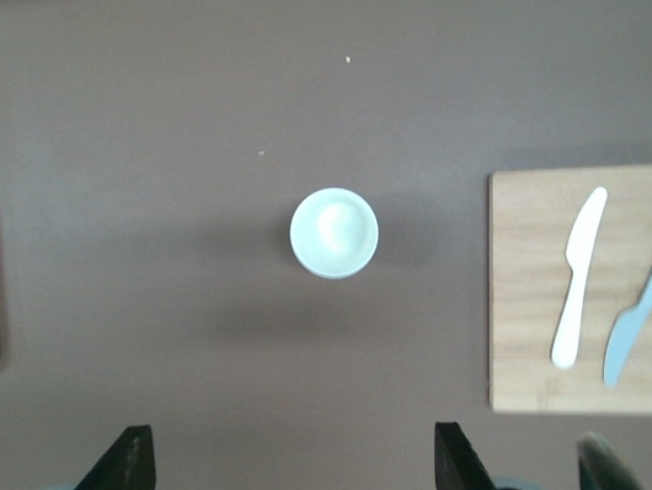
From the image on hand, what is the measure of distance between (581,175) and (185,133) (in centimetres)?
39.5

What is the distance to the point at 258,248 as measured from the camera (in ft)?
1.647

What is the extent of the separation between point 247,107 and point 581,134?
32.9cm

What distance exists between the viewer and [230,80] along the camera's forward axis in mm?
493

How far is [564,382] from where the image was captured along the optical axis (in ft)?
1.518

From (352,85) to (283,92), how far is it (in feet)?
0.230

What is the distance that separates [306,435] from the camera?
51.0 centimetres

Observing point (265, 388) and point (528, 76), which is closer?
point (528, 76)

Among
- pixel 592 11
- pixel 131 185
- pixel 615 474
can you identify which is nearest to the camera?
pixel 615 474

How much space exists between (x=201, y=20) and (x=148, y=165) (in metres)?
0.159

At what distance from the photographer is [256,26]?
485mm

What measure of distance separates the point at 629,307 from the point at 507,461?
0.197 m

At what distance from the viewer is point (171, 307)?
20.40 inches

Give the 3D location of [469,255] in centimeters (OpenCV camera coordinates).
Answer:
(14.3, 1.1, 47.7)

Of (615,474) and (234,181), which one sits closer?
(615,474)

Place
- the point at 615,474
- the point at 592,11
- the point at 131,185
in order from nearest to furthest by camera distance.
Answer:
the point at 615,474
the point at 592,11
the point at 131,185

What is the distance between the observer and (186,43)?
0.495 m

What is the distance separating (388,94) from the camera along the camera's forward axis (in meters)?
0.475

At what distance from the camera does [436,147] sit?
473 millimetres

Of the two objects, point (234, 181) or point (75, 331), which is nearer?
point (234, 181)

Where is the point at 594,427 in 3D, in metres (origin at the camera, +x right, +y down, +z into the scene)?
(0.271, 0.185, 0.473)

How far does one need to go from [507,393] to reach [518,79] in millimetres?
308

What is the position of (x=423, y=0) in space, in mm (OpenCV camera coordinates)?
(95, -237, 464)
